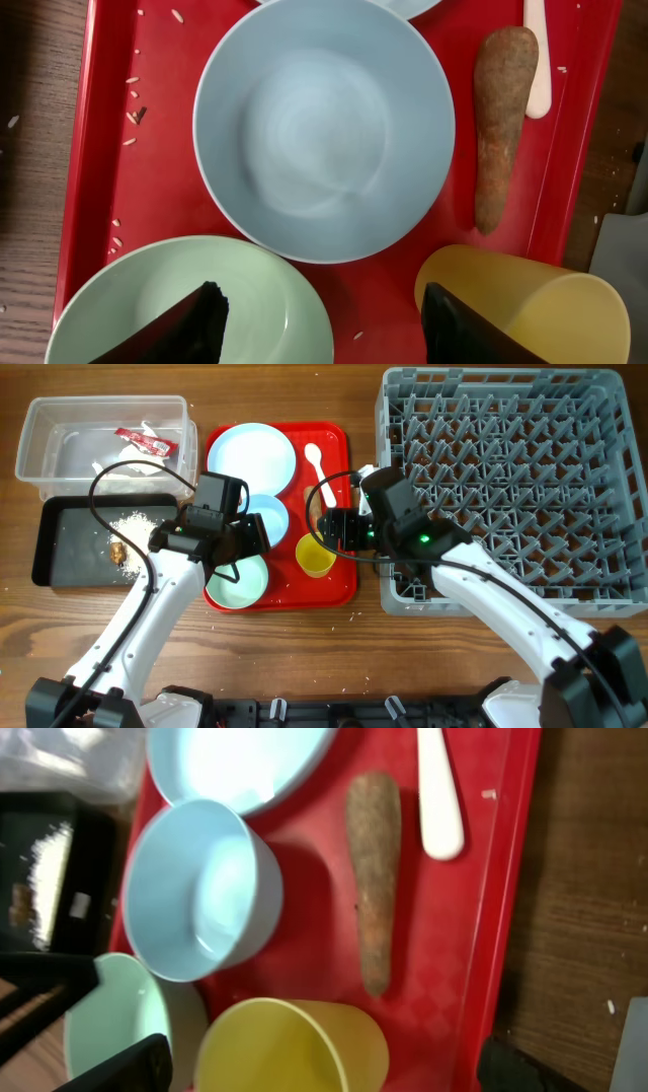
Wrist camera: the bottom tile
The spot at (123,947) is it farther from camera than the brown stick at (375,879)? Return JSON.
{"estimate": true}
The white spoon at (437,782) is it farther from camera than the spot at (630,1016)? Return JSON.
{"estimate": true}
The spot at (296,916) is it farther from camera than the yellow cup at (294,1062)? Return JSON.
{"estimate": true}
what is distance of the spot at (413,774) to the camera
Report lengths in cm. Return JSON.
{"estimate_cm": 22.2}
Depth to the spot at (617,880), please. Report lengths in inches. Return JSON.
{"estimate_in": 6.8}
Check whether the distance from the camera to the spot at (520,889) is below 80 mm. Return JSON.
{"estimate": false}
